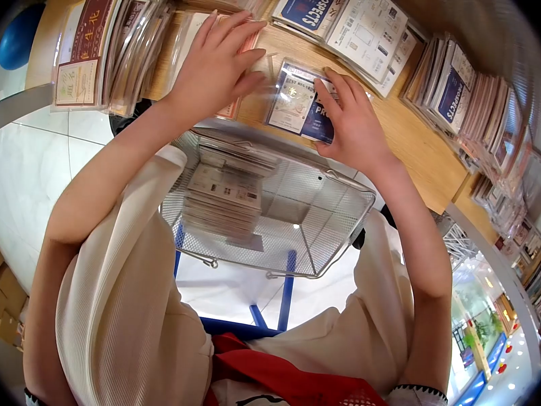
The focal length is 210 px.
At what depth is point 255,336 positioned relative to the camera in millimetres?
376

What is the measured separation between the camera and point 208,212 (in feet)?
1.287

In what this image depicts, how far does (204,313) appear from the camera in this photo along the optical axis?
786mm

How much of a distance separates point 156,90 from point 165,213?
0.245m

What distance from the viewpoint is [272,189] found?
0.493 m

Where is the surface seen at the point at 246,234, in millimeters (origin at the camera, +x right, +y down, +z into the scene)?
(-49, 63, 420)

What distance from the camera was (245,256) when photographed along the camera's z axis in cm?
59.7

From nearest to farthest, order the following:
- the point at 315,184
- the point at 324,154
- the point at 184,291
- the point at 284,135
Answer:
the point at 324,154, the point at 284,135, the point at 315,184, the point at 184,291

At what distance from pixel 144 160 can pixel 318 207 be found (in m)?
0.424

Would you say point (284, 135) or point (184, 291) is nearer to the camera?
point (284, 135)

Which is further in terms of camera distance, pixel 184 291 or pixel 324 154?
pixel 184 291

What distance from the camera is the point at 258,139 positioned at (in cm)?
41.1

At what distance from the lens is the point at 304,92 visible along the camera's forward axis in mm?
262

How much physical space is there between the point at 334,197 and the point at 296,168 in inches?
5.11

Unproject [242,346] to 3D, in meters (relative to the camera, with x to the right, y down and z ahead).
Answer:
(-0.051, 0.265, 0.316)

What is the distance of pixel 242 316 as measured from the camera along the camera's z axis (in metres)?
0.809

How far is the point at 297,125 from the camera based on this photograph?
28.9 cm

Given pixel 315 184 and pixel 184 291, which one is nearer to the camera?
pixel 315 184

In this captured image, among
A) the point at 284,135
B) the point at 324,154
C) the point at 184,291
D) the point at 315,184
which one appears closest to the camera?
the point at 324,154

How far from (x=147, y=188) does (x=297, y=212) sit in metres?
0.389

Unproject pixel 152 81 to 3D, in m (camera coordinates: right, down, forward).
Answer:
(-0.178, -0.185, 0.239)

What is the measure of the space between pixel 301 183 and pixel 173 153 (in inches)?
12.16

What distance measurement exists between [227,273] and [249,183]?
0.358 m
